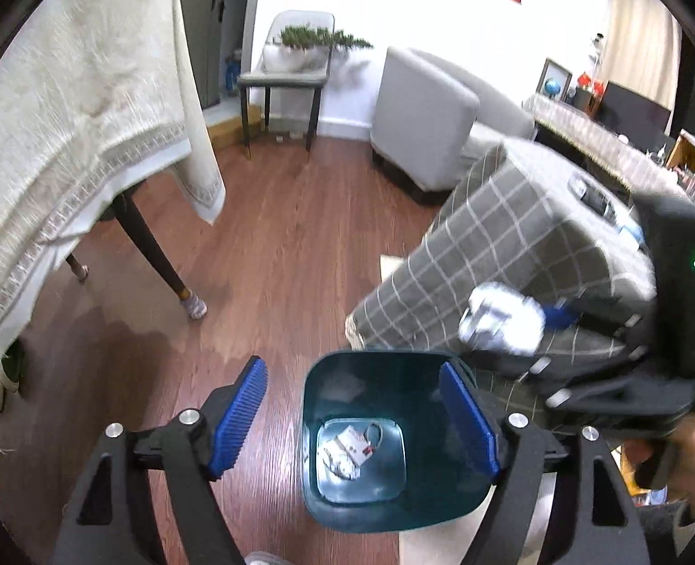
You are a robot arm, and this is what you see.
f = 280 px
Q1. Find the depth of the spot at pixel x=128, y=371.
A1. About 50.6 centimeters from the camera.

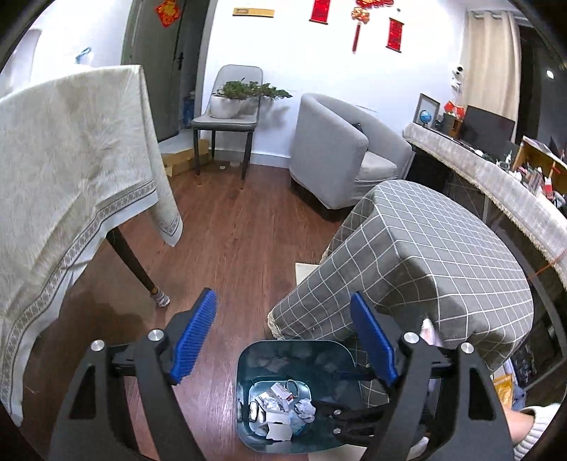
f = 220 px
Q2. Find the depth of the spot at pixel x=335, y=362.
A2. About 40.5 centimeters from the camera.

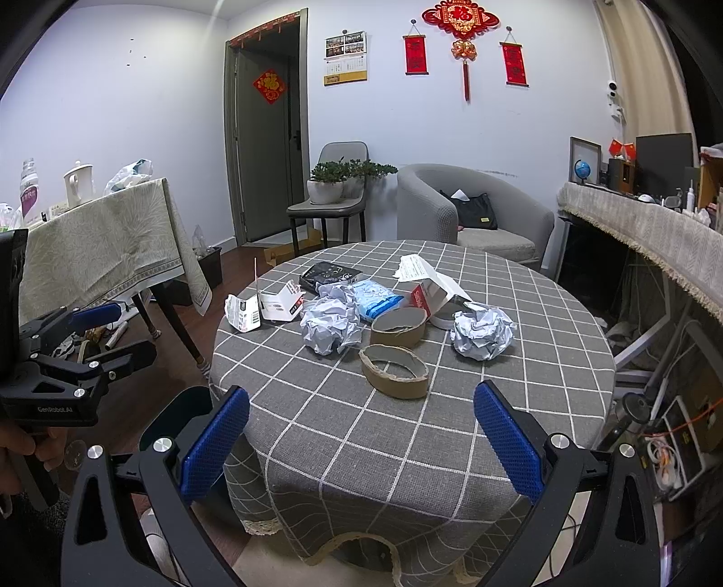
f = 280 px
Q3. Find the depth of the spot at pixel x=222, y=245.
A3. About 226.3 centimeters from the camera.

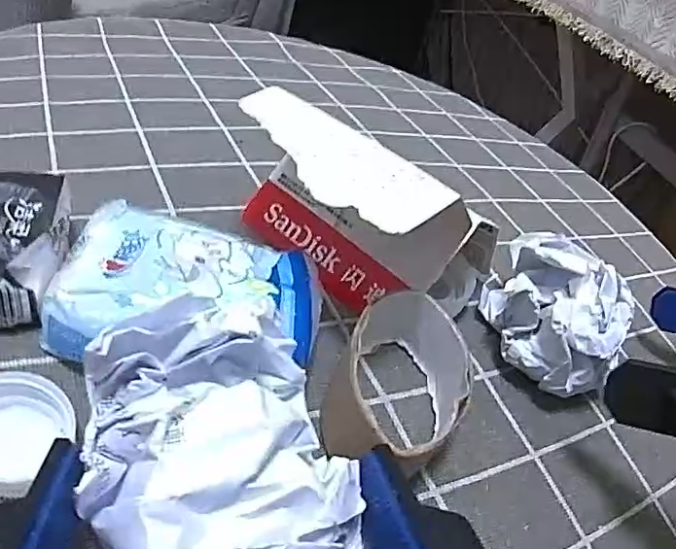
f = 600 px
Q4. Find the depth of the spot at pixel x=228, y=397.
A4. About 11.8 centimeters from the camera.

